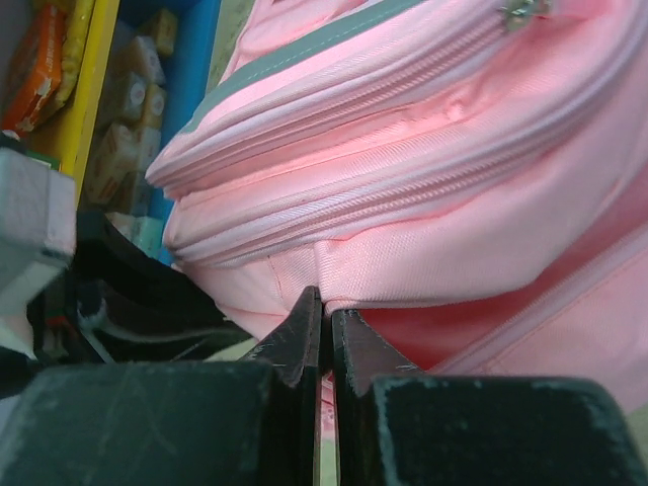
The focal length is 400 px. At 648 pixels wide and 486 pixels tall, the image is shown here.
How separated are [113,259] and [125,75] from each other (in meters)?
0.51

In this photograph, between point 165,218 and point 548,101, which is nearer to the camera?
point 548,101

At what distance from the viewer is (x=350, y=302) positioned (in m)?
0.12

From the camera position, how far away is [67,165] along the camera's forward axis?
44.8 centimetres

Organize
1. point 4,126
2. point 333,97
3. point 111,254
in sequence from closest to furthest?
point 333,97, point 111,254, point 4,126

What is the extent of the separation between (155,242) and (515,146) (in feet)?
1.71

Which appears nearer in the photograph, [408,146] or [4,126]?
[408,146]

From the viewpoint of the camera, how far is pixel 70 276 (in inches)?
6.75

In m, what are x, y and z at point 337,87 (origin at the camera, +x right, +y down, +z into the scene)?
(0.002, -0.048, 0.119)

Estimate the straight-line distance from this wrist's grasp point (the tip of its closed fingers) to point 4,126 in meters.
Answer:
0.54

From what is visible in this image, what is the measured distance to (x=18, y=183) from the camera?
12.4 centimetres

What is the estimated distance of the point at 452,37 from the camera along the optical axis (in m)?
0.10

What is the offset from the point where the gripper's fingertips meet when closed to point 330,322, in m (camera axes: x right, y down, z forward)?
(0.001, 0.004, -0.031)

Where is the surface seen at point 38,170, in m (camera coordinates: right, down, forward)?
(-0.099, -0.026, 0.132)

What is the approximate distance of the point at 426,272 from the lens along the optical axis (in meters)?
0.11

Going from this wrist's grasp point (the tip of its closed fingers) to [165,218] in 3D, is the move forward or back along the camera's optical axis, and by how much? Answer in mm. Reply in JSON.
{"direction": "forward", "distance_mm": 399}

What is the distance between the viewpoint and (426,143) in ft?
0.35

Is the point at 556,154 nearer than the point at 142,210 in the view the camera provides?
Yes

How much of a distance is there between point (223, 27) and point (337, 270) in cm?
57.4

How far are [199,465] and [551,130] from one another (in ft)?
0.35

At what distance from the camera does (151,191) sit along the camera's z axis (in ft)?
1.90

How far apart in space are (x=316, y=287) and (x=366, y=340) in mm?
45

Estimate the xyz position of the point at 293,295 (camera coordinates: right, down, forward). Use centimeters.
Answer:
(-1.4, 1.6, 14.1)

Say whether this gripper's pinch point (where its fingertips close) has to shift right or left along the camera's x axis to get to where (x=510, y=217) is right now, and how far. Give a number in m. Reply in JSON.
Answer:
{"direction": "right", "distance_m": 0.049}

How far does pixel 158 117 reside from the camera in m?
0.60

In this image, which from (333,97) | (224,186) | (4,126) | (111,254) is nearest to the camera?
(333,97)
